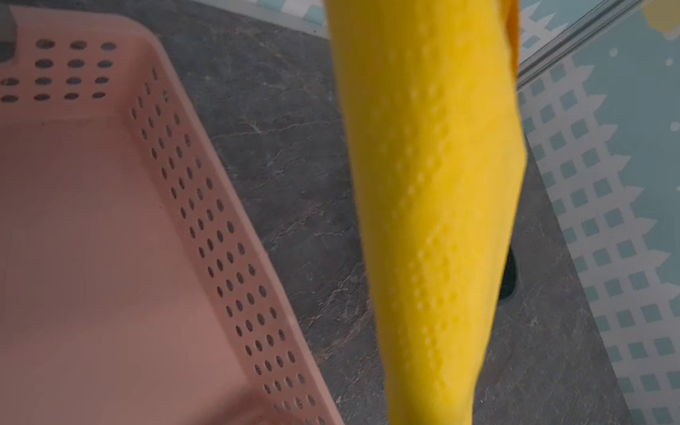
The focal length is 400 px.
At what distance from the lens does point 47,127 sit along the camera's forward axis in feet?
1.028

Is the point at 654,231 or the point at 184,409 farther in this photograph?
the point at 654,231

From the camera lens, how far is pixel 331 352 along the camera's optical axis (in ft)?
1.218

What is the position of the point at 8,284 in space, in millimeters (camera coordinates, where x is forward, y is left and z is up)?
(280, 183, -40)

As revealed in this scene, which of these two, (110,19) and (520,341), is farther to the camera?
(520,341)

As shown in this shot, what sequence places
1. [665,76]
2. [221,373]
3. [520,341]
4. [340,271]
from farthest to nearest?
[665,76] → [520,341] → [340,271] → [221,373]

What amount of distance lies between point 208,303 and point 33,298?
3.69 inches

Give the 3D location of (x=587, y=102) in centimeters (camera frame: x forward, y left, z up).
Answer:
(70.9, -48.7, 20.5)

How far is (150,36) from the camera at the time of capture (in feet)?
0.965

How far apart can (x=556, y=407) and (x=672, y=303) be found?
0.317 meters

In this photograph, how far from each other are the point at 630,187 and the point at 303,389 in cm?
70.0

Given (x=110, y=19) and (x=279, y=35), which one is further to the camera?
(x=279, y=35)

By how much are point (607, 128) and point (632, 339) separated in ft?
1.271

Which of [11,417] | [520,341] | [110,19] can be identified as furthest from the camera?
[520,341]

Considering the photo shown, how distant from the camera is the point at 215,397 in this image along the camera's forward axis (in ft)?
1.004

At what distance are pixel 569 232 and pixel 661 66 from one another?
1.078 feet

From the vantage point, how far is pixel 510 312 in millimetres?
534

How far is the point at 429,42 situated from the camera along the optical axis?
1.56 inches

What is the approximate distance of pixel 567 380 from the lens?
0.555 metres

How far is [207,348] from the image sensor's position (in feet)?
1.039

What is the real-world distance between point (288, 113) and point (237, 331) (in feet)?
0.731

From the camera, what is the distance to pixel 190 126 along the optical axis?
11.55 inches

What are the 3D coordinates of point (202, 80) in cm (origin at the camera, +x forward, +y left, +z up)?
(40.6, 11.6, 10.9)
